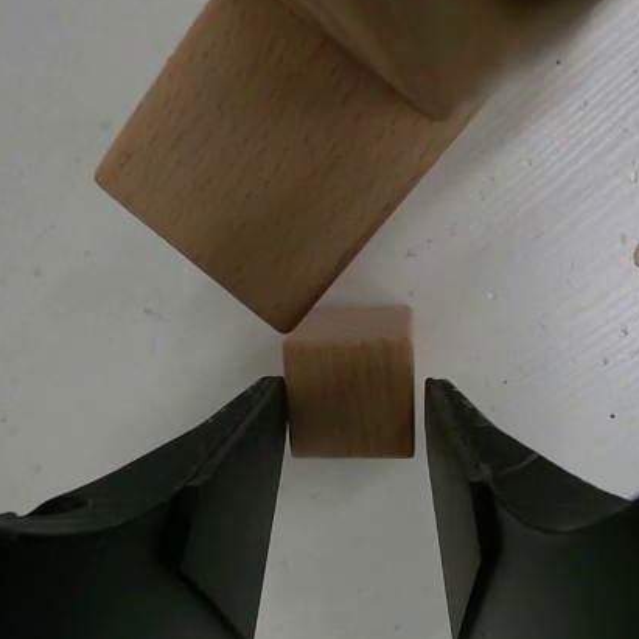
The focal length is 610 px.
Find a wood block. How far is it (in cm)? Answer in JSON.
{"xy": [347, 358], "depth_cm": 13.8}
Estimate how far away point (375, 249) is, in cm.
15.9
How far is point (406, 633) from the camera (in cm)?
19.2
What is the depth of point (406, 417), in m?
0.141
